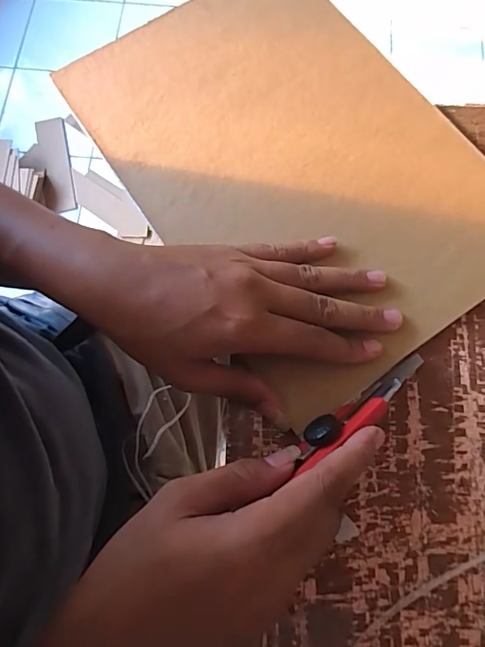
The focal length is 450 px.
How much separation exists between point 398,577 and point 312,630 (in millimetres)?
58

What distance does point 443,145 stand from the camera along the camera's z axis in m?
0.330

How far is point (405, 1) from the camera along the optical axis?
5.228 ft

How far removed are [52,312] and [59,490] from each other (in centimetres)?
20.6

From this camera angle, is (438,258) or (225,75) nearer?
(438,258)

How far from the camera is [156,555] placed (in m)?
0.210

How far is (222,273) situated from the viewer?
10.47 inches

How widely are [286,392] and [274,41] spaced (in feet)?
0.948

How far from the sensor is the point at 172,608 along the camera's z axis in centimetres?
20.6

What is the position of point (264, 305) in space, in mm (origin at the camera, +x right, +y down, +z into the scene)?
(13, -11, 265)

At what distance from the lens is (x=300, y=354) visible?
0.917ft

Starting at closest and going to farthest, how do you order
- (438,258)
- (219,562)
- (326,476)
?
1. (219,562)
2. (326,476)
3. (438,258)

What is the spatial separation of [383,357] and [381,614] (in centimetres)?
14.9

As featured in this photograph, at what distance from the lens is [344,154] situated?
332mm

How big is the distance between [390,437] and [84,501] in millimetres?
224

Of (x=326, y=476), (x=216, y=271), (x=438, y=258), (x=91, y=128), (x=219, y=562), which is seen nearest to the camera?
(x=219, y=562)

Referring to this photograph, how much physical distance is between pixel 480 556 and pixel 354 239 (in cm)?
21.2

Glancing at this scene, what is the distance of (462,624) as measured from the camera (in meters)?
0.267

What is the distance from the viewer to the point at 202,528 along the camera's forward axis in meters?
0.214

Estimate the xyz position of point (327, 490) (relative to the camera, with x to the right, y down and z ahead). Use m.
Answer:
(0.041, 0.080, 0.222)

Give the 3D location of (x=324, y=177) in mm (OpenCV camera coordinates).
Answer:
(61, -109, 329)

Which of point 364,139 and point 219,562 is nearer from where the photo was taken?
point 219,562

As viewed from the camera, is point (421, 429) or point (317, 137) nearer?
point (421, 429)
